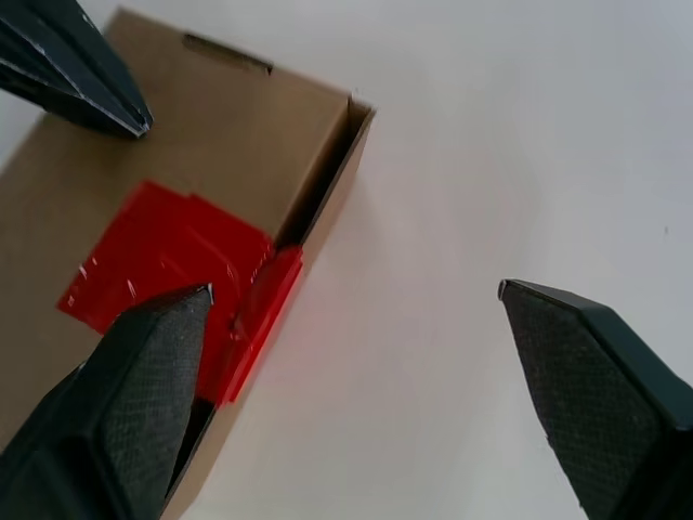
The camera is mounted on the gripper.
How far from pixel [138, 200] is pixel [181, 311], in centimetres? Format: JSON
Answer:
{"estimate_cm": 5.7}
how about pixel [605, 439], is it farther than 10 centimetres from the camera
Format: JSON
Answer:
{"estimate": false}
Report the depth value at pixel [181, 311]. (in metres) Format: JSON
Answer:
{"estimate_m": 0.082}
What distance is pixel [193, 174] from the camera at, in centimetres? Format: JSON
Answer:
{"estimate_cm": 12.7}
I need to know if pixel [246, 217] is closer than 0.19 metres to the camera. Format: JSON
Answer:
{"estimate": true}
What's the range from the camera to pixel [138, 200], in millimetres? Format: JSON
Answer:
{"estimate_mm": 123}
